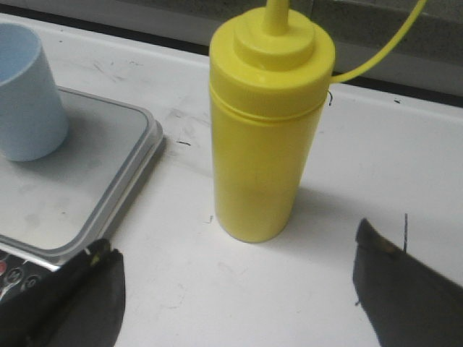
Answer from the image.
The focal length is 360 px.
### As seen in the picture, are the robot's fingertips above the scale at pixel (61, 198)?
no

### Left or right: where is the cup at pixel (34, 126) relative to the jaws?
left

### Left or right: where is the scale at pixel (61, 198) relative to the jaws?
left

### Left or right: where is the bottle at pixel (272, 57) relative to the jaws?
right

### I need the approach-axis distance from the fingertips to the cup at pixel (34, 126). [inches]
6 in

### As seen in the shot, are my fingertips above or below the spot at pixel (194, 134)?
below

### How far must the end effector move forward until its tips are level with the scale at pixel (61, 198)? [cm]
14 cm

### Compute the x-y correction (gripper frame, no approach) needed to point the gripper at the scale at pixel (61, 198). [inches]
5 in left, then 2 in down

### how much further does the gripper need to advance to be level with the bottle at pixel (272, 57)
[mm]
64 mm

